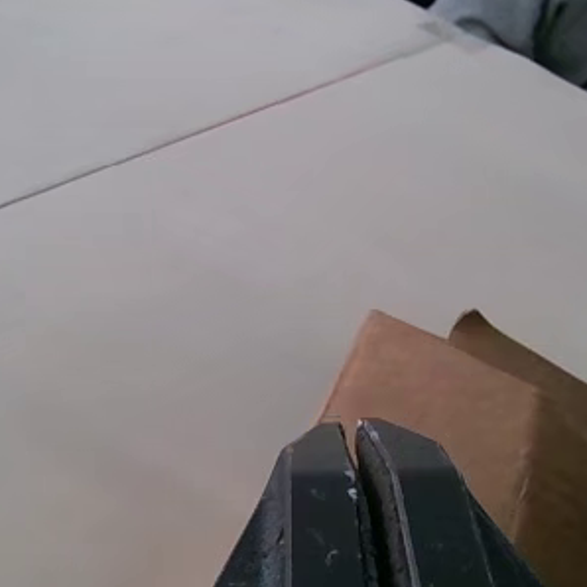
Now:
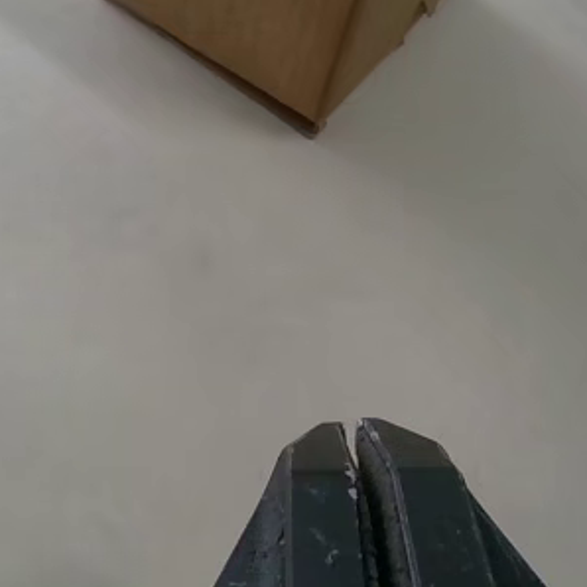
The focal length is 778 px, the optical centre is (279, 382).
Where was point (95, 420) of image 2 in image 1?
out of view
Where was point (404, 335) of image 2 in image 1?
out of view
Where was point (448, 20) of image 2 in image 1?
out of view
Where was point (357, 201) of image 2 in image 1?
out of view
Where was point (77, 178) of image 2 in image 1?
out of view
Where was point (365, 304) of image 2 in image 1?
out of view
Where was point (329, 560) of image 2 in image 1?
on the gripper
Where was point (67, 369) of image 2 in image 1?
out of view
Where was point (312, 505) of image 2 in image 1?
on the gripper
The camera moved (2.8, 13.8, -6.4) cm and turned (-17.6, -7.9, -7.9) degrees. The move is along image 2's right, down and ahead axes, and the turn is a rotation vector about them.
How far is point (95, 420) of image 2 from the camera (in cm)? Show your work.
Same point in image 1: out of view, so can't triangulate
Estimated depth ~ 14.3 cm
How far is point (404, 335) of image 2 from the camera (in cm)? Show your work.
Same point in image 1: out of view, so can't triangulate
Estimated depth ~ 17.5 cm
